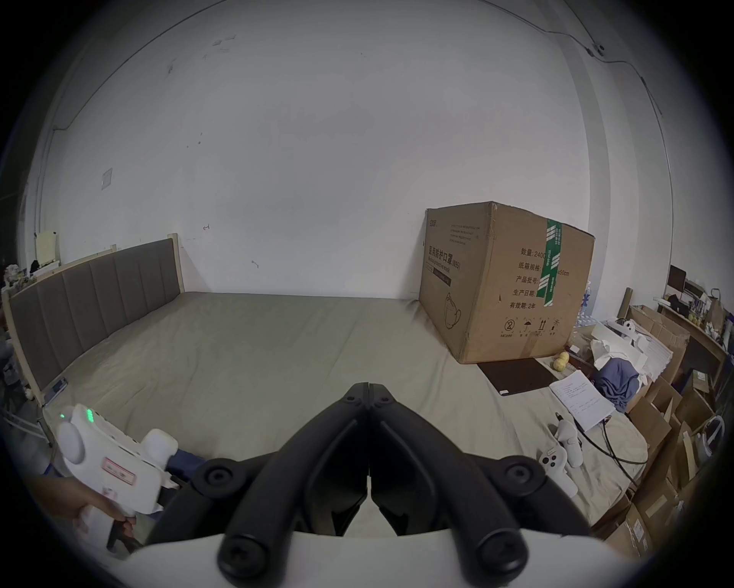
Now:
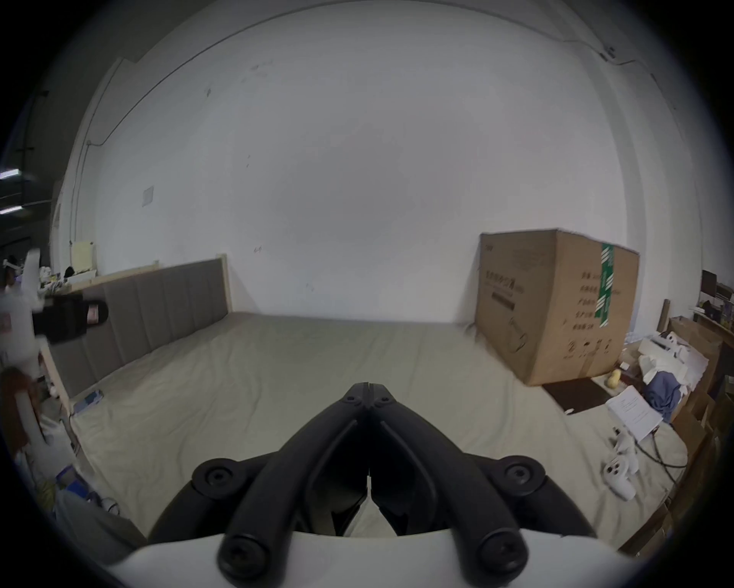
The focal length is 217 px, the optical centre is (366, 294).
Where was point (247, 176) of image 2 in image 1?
[197, 155]
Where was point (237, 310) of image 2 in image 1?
[189, 289]
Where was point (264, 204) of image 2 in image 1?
[213, 182]
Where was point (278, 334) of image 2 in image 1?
[222, 311]
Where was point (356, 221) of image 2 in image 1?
[299, 196]
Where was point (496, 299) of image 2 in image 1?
[436, 274]
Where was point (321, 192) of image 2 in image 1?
[266, 169]
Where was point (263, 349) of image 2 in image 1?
[206, 326]
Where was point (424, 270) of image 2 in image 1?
[367, 246]
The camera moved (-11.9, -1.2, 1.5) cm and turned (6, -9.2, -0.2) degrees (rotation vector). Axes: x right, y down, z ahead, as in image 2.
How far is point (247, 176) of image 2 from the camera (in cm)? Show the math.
Same point in image 1: (197, 155)
Lens distortion: too large to triangulate
Estimated depth ≈ 108.0 cm
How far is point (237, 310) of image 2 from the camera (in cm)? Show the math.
Same point in image 1: (189, 289)
Lens distortion: too large to triangulate
Estimated depth ≈ 128.1 cm
